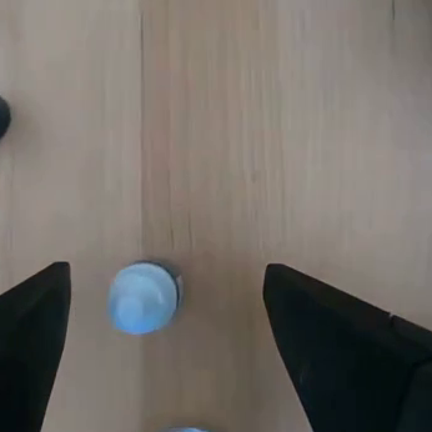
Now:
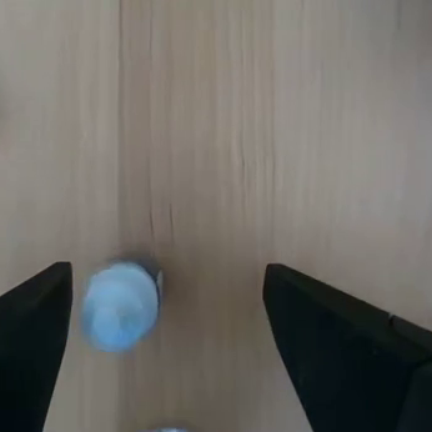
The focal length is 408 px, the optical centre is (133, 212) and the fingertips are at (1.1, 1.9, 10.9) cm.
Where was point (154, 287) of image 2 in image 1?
[174, 285]
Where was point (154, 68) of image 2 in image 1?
[172, 90]
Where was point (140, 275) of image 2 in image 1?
[161, 272]
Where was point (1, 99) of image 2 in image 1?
[38, 123]
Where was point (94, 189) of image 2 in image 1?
[119, 201]
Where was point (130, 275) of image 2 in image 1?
[153, 271]
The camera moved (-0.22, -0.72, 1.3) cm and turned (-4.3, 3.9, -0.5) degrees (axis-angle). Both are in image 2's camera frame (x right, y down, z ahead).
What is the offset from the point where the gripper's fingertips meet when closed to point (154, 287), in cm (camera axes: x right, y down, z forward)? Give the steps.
Same point in image 1: (174, 285)
Lens distortion: small
Corrected for the turn = (174, 285) rotated by (4.3, -3.9, 0.5) degrees = (145, 254)
Parallax in y = 254 - 287 = -33 px
Pixels from centre = 254 - 212 = 42 px
Depth = (focal length × move down - pixels from centre × move ahead) / parallax = (408 × (-0.72) - 42 × 1.3) / (-33) = (-293.76 - 54.6) / (-33) = -348.36 / (-33) = 10.6 cm
Right of the camera = (x - centre x) × depth / focal length = (154 - 133) × 10.6 / 408 = 0.5 cm
Down from the camera = (y - centre y) × depth / focal length = (287 - 212) × 10.6 / 408 = 1.9 cm
From the fingertips = (right, down, depth) - fingertips = (0.5, 1.9, 10.6) - (1.1, 1.9, 10.9) = (-0.6, 0.0, -0.3) cm
Is that point where the fingertips would close? yes
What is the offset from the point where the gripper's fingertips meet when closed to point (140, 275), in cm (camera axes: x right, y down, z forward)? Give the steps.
Same point in image 1: (161, 272)
Lens distortion: small
Corrected for the turn = (161, 272) rotated by (4.3, -3.9, 0.5) degrees = (133, 241)
Parallax in y = 241 - 275 = -34 px
Pixels from centre = 241 - 212 = 29 px
Depth = (focal length × move down - pixels from centre × move ahead) / parallax = (408 × (-0.72) - 29 × 1.3) / (-34) = (-293.76 - 37.7) / (-34) = -331.46 / (-34) = 9.7 cm
Right of the camera = (x - centre x) × depth / focal length = (140 - 133) × 9.7 / 408 = 0.2 cm
Down from the camera = (y - centre y) × depth / focal length = (275 - 212) × 9.7 / 408 = 1.5 cm
From the fingertips = (right, down, depth) - fingertips = (0.2, 1.5, 9.7) - (1.1, 1.9, 10.9) = (-0.9, -0.4, -1.2) cm
Is that point where the fingertips would close? yes
